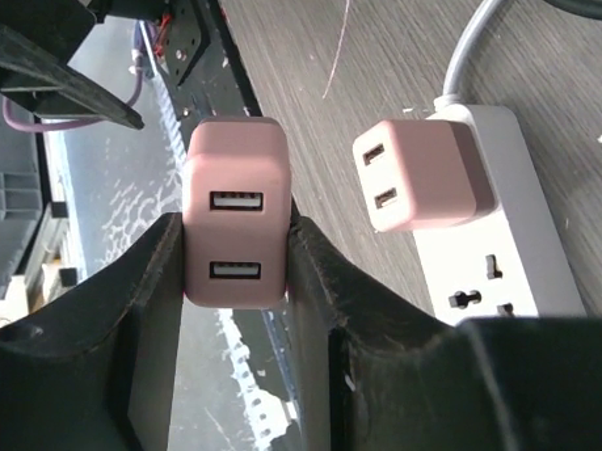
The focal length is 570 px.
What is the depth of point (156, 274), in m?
0.099
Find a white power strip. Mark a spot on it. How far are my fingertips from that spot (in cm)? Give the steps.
Where the fingertips would meet: pixel (234, 225), depth ≈ 14.9 cm
White power strip: pixel (497, 273), depth ≈ 22.8 cm
Forward = object depth - fingertip depth = 22.8 - 14.9 = 7.9 cm
Right of the fingertips ≈ 10.5 cm
Down from the fingertips ≈ 2.9 cm
Total distance = √(forward² + right² + down²) = √(7.9² + 10.5² + 2.9²) = 13.5 cm
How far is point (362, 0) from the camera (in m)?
0.337
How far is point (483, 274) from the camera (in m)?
0.230
